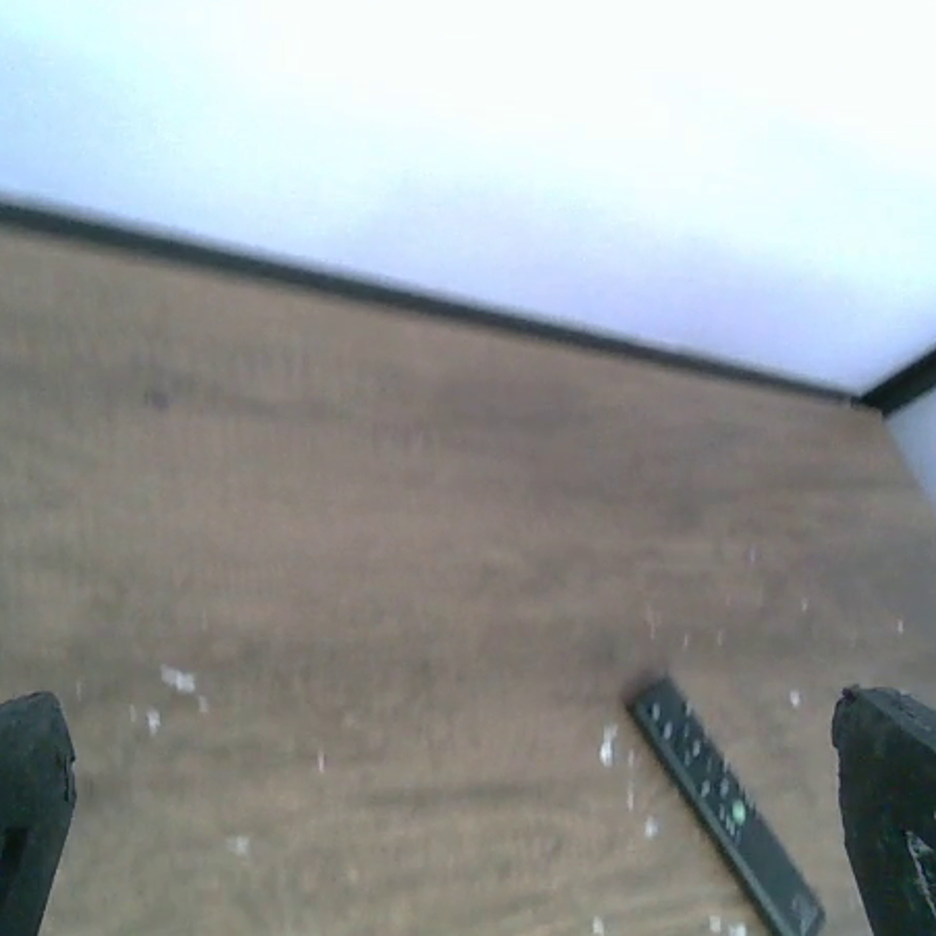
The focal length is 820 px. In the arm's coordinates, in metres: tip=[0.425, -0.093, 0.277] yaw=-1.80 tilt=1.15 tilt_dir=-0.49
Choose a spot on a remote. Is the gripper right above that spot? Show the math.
Remote: pixel (771, 878)
Going straight down, the gripper lands: below the image
Gap right in the image ≈ 0.353 m
Gap up in the image ≈ 0.046 m
Image right, in the arm's axes = (cos(yaw), sin(yaw)) = (cos(-1.80), sin(-1.80)) = (-0.227, -0.974)
Image up, in the arm's axes = (-sin(yaw), cos(yaw)) = (0.974, -0.227)
Move = gap right × image right + gap up × image up = 0.353 × (-0.227, -0.974) + 0.046 × (0.974, -0.227) = (-0.035, -0.354) m
Target = tip + move = (0.425, -0.093) + (-0.035, -0.354) = (0.390, -0.447) m
Distance to move = √((-0.035)² + (-0.354)²) = 0.356 m
Lined up (within 0.02 m)? 0.356 ≥ 0.02, so no
